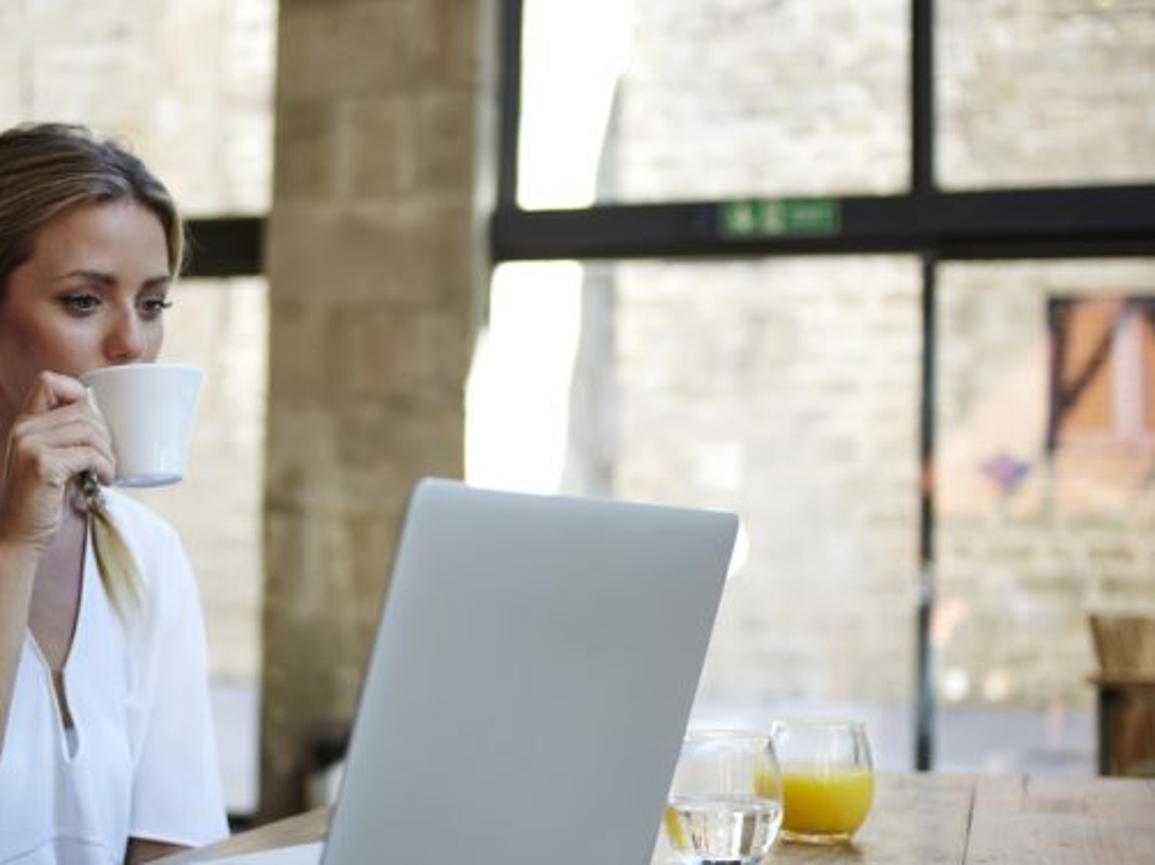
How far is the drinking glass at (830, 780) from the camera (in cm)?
148.4
